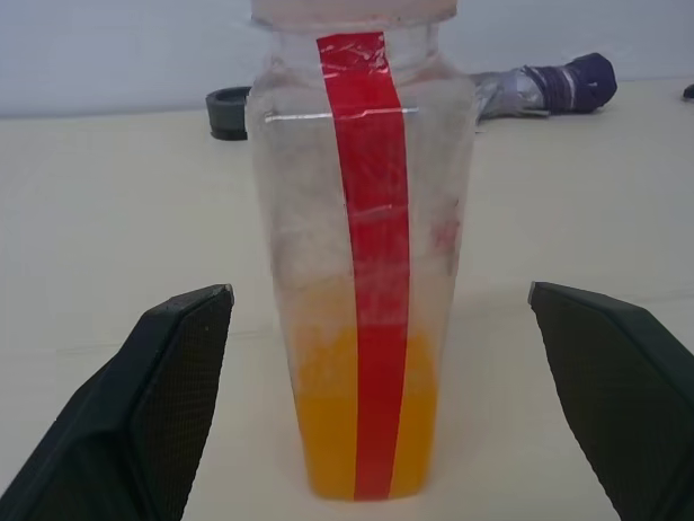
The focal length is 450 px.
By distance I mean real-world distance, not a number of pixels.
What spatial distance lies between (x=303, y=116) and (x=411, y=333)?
0.184 ft

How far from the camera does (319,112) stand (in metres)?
0.081

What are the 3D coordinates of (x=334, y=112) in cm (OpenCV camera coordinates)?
(-0.2, -2.7, 8.1)

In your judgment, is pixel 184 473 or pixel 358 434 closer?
pixel 184 473

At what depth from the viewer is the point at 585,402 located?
0.081 metres

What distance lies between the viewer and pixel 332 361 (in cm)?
11.1

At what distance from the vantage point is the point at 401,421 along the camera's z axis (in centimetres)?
12.4

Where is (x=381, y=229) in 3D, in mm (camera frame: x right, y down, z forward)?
(7, -6, 93)

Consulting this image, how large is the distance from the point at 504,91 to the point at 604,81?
0.325 feet

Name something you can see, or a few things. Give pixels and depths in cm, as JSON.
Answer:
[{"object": "orange drink", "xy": [322, 422], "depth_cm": 12.4}, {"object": "bottle", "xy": [362, 246], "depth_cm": 9.4}]

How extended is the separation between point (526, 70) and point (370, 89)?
42.2 centimetres

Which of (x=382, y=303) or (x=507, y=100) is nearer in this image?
(x=382, y=303)

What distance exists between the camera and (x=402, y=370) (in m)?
0.113

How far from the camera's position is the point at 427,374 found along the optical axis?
4.59 inches

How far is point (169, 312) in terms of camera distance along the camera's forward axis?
7.7cm

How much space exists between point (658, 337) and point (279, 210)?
0.230 feet

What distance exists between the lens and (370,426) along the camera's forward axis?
0.405 feet
